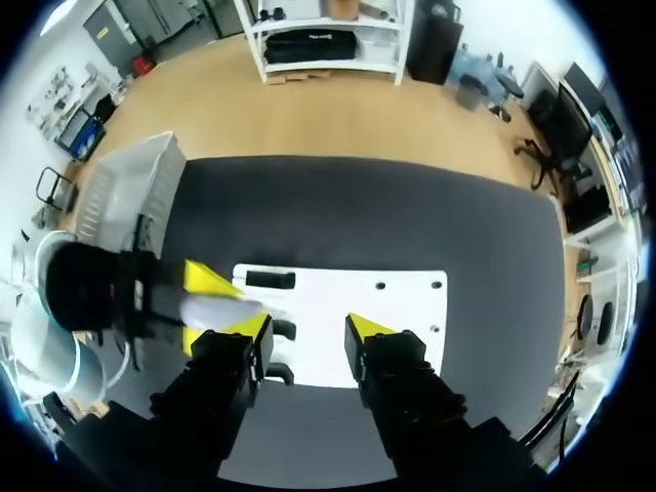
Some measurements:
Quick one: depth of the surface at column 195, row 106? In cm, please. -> 151.1 cm.
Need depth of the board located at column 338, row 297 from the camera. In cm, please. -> 26.8 cm.
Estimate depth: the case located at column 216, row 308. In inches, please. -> 4.6 in.
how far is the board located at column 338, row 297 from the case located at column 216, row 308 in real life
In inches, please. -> 7.0 in.
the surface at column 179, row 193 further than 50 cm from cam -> No.
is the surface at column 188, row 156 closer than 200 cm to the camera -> Yes.
